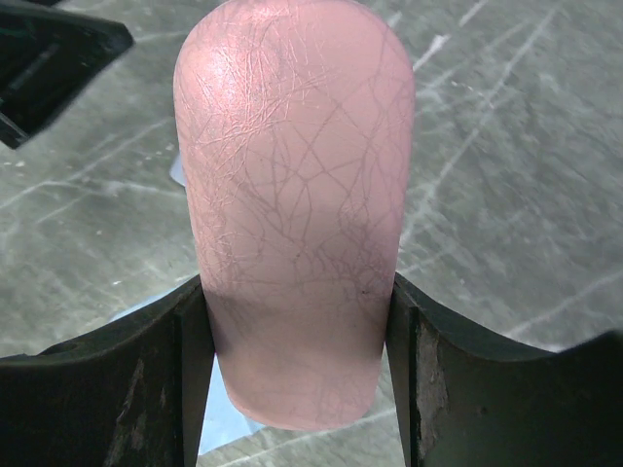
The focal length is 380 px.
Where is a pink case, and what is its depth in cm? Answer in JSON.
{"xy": [297, 195], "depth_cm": 9.6}
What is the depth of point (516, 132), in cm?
29.4
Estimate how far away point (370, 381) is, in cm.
13.4
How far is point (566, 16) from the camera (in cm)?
29.1
